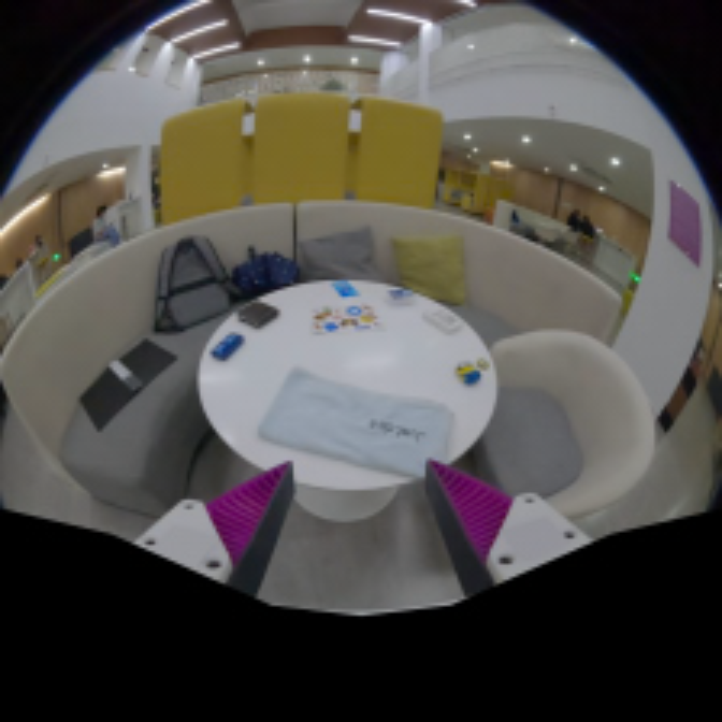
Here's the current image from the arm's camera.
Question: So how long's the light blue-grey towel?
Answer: 37.9 cm

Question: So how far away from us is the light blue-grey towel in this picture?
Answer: 58.1 cm

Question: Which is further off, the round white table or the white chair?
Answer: the white chair

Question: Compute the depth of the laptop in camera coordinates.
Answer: 83.9 cm

